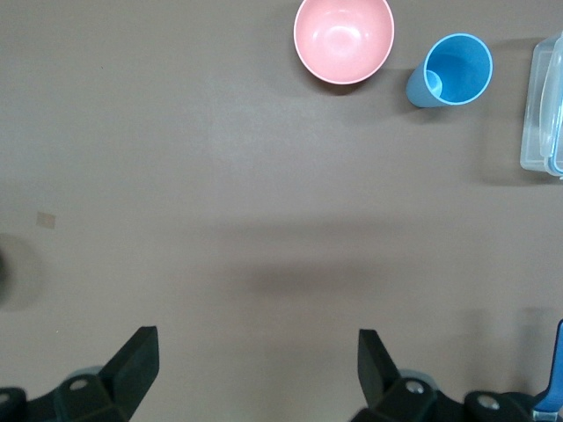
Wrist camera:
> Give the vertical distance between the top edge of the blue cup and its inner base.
approximately 10.2 centimetres
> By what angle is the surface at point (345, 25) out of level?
approximately 15 deg
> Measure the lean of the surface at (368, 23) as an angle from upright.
approximately 46 deg
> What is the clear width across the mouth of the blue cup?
approximately 7.7 centimetres
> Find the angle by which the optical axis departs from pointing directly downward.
approximately 8 deg
